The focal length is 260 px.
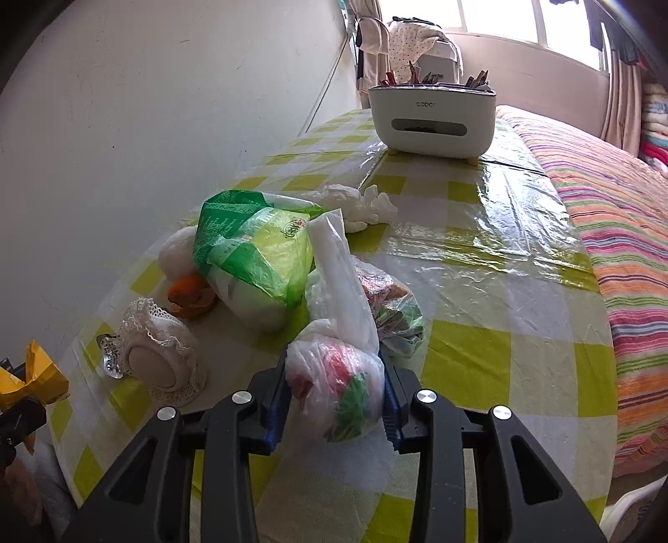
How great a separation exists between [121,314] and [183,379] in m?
0.179

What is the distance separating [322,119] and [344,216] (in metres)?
1.034

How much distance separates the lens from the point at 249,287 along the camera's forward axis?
14.5 cm

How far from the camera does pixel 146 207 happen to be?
0.464 metres

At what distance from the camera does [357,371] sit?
3.10 inches

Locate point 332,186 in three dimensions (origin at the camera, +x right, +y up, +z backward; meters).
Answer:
(-0.002, 0.095, -0.238)

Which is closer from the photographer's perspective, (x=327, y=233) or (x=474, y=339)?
(x=327, y=233)

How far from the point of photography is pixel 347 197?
0.221 meters

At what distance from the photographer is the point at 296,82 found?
0.773 metres

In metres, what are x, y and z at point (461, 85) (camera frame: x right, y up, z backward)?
(0.224, 0.350, -0.308)

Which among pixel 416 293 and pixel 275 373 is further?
pixel 416 293

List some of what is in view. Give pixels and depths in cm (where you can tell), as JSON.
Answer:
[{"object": "green plastic bag", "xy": [254, 250], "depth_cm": 15.4}, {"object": "knotted white plastic bag", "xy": [338, 376], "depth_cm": 7.6}, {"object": "white organiser box", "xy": [434, 121], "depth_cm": 29.4}, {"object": "striped bed", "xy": [617, 233]}, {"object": "printed wrapper", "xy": [395, 317], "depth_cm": 12.1}]

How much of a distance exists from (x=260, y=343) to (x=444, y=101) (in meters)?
0.365

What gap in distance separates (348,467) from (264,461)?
4.7 cm

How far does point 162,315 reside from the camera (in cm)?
12.9

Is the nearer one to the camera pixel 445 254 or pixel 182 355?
pixel 182 355

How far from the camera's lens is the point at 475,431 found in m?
0.063

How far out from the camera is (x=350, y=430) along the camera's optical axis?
0.078 m
